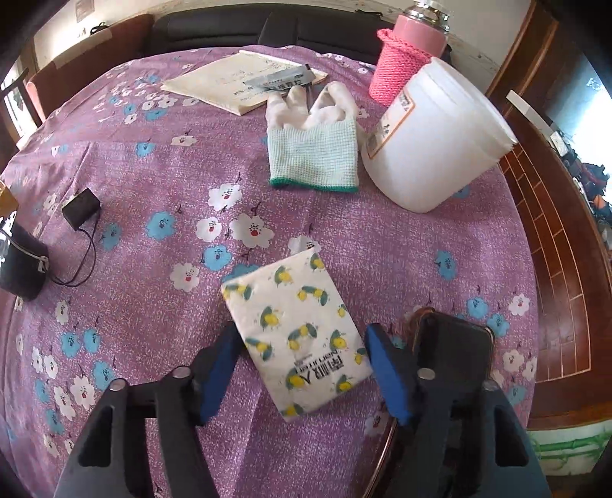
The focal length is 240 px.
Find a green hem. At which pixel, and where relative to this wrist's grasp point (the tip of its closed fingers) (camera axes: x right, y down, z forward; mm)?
[313,186], offset (7, -90, 28)

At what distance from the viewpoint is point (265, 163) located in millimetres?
168

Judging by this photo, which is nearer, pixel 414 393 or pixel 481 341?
pixel 414 393

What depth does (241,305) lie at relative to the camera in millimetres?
104

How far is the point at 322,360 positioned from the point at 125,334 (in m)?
0.116

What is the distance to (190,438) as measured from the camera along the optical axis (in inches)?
1.76

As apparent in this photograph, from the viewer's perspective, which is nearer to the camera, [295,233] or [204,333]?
[204,333]

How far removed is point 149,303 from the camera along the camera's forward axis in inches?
4.65

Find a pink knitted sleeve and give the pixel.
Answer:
(402, 69)

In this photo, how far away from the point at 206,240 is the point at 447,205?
0.199 m

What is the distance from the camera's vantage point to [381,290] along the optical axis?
141 mm

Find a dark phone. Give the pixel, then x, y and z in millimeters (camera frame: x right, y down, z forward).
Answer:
(453, 345), at (98, 53, 124)

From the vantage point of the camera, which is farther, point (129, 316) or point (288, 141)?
point (288, 141)

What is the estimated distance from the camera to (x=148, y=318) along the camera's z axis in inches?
4.50

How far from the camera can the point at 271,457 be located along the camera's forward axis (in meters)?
0.093

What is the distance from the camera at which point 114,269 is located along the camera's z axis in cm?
12.2

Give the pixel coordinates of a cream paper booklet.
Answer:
[230,82]

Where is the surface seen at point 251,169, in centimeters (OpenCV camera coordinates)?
(-3.9, -7.1, 16.4)

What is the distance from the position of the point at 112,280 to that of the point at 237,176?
11.7 centimetres

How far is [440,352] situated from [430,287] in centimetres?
4.6

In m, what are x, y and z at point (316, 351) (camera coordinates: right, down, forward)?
(0.006, 0.039, 0.101)
